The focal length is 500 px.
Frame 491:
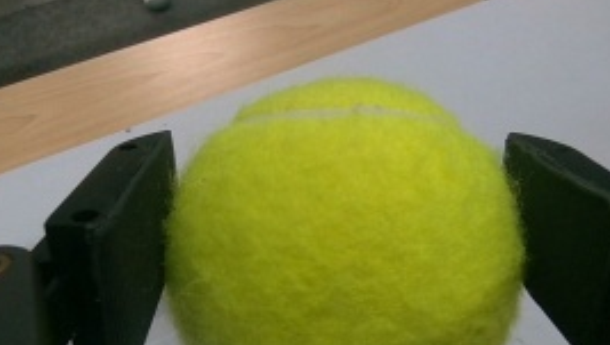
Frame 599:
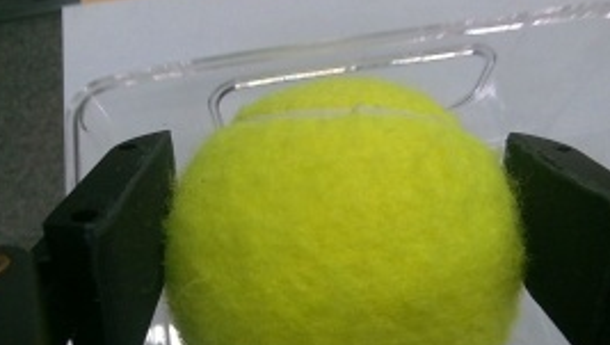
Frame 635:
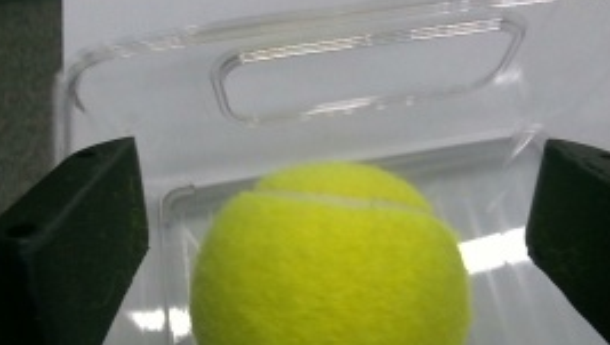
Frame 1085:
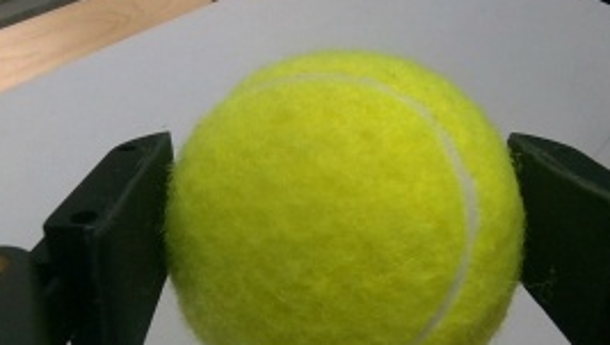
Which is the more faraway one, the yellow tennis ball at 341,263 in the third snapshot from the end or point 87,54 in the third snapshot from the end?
Point 87,54 in the third snapshot from the end
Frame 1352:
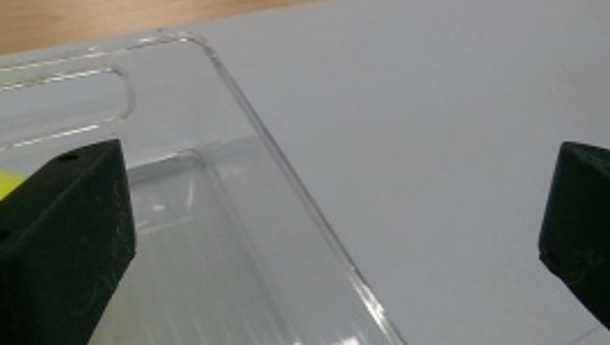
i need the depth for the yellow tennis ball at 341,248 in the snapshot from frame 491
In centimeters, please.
About 8.1 cm
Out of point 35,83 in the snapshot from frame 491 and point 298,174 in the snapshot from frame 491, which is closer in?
Point 298,174 in the snapshot from frame 491
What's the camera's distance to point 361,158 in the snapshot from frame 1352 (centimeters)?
About 30.1 cm
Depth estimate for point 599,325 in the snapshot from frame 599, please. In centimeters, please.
About 7.9 cm
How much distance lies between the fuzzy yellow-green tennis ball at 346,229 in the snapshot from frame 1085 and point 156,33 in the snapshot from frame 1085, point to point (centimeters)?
About 34.9 cm
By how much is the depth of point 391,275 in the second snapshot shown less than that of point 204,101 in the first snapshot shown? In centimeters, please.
26.0 cm
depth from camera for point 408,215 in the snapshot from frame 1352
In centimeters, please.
About 27.7 cm
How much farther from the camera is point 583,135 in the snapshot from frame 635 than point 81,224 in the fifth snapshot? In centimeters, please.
11.6 cm
